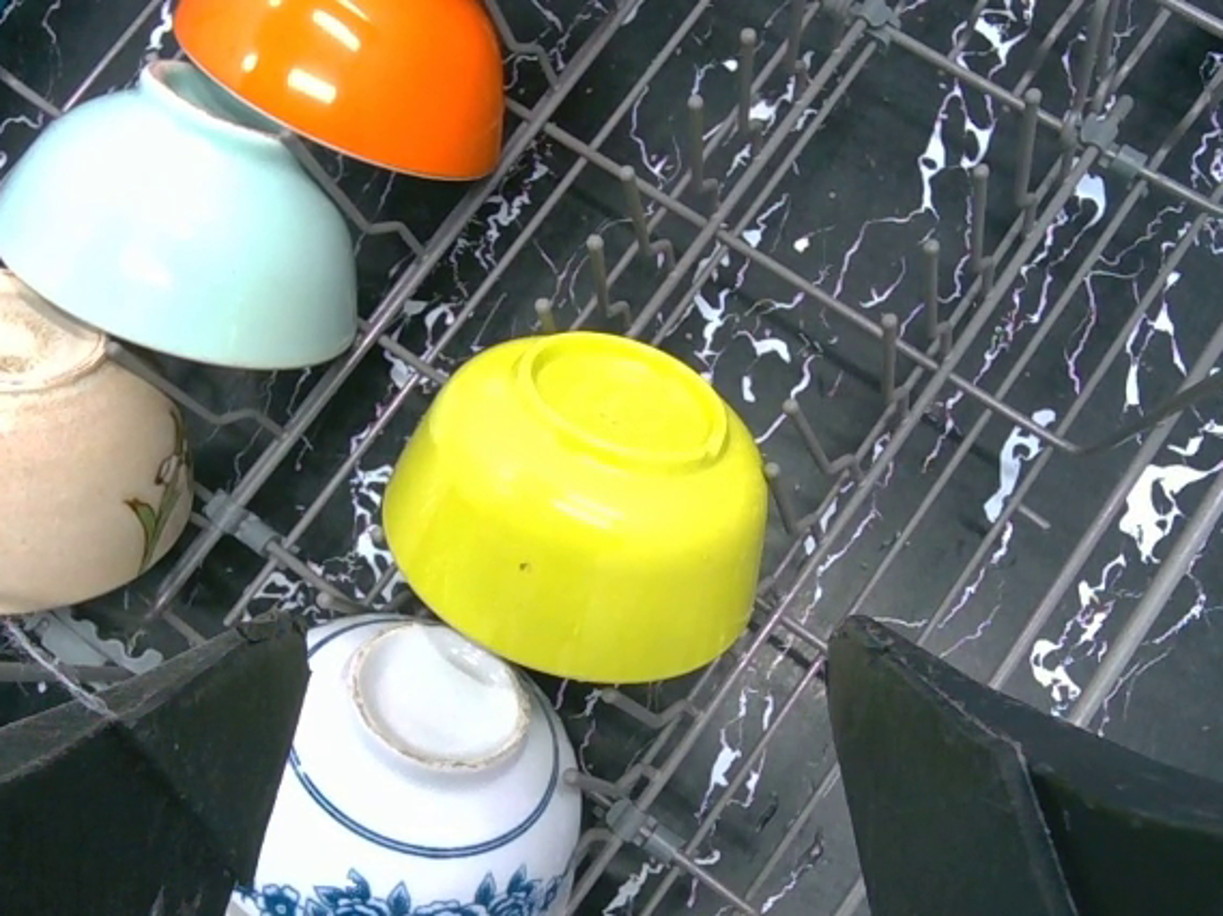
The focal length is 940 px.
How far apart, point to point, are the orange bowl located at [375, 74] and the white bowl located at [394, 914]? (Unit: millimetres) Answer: 247mm
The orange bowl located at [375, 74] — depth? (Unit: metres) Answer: 0.29m
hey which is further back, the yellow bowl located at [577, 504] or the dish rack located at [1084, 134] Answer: the dish rack
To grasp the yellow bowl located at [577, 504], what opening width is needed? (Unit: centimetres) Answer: 10cm
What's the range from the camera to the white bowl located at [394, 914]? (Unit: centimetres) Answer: 21cm
